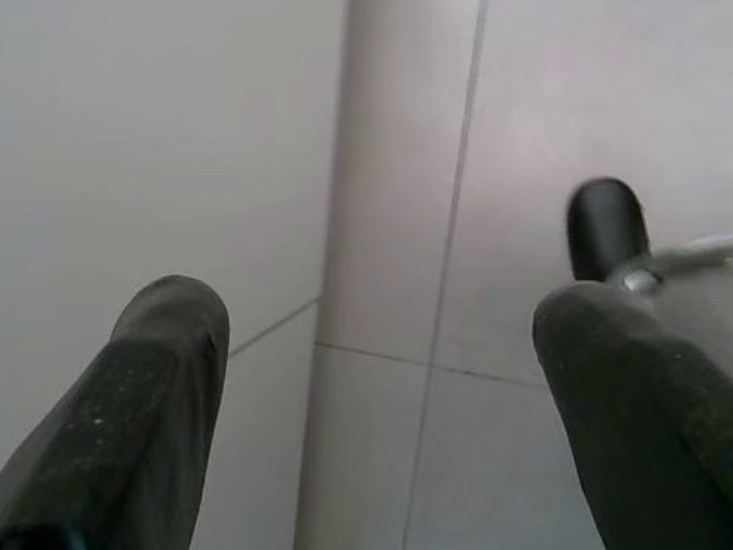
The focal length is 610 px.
(1) quick q: the surface at (296,316) farther from cam than the surface at (601,352)? Write 1 for yes and 0 for no.
Solution: 1
(2) Compute the depth of the surface at (407,338) in camera coordinates. I need it in centimeters. A rough figure will do.
Solution: Roughly 68 cm
(3) Can you tell how far the surface at (462,405) is from the camera? I need it in centimeters. A rough figure will do.
Solution: Roughly 68 cm
(4) Which one is more in the foreground, the surface at (484,40) or the surface at (122,325)?
Solution: The surface at (122,325)
